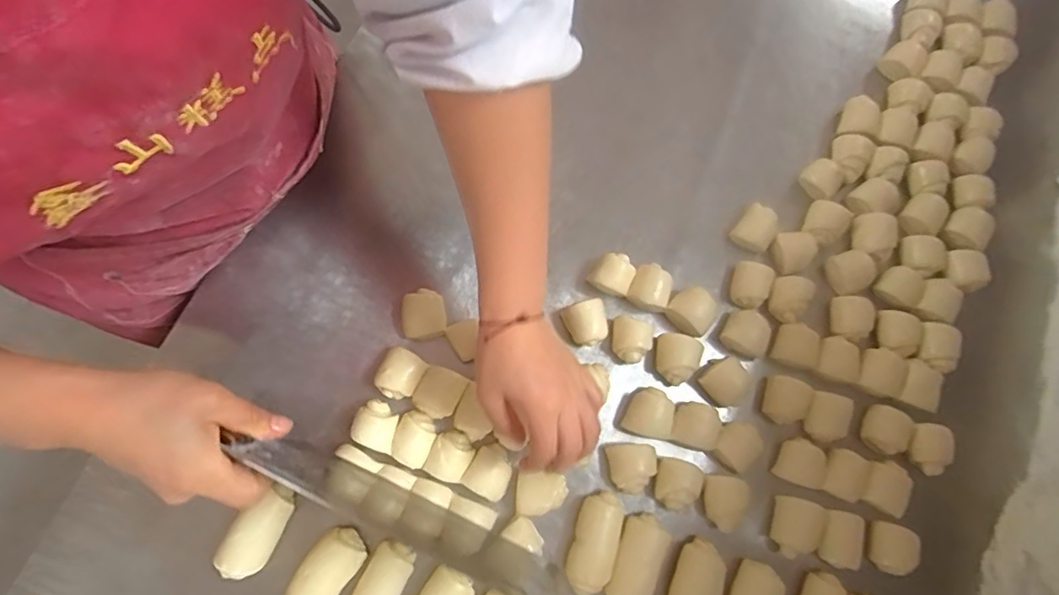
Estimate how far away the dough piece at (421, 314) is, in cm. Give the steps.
Edge pixels: (424, 288), (424, 340)
Actual size ≈ 4.9 cm
Apparent size = 340 - 288 = 52 px
Focal length ≈ 540 px
Distance from the camera = focal length × actual size / apparent size = 540 × 4.9 / 52 = 50.9 cm
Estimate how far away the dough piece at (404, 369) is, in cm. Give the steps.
Edge pixels: (411, 351), (385, 396)
Actual size ≈ 4.7 cm
Apparent size = √((411 - 385)² + (396 - 351)²) = 52 px
Distance from the camera = focal length × actual size / apparent size = 540 × 4.7 / 52 = 48.8 cm
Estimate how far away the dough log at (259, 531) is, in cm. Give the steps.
Edge pixels: (279, 484), (226, 579)
Actual size ≈ 8.9 cm
Apparent size = √((279 - 226)² + (579 - 484)²) = 109 px
Distance from the camera = focal length × actual size / apparent size = 540 × 8.9 / 109 = 44.1 cm
